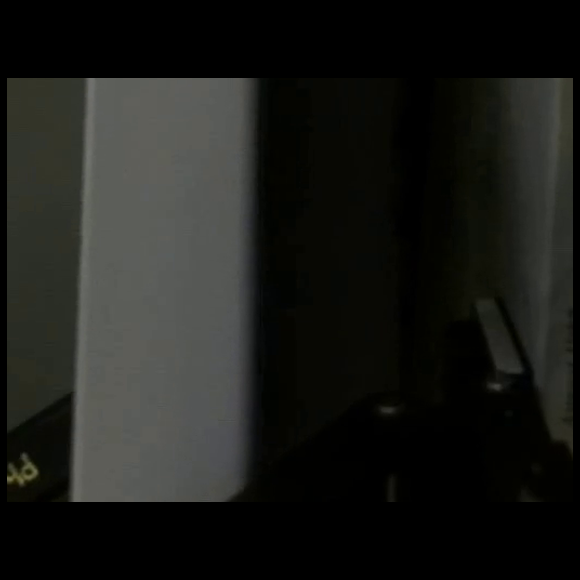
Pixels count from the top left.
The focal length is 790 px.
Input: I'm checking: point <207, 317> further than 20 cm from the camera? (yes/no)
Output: No
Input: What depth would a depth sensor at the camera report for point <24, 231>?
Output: Approx. 41.6 cm
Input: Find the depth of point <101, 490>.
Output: Approx. 11.7 cm
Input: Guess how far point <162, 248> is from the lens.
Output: Approx. 11.7 cm
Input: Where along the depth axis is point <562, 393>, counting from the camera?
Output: Approx. 13.1 cm
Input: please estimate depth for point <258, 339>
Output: Approx. 12.1 cm
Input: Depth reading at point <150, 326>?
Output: Approx. 11.7 cm
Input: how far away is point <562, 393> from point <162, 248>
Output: Approx. 7.0 cm
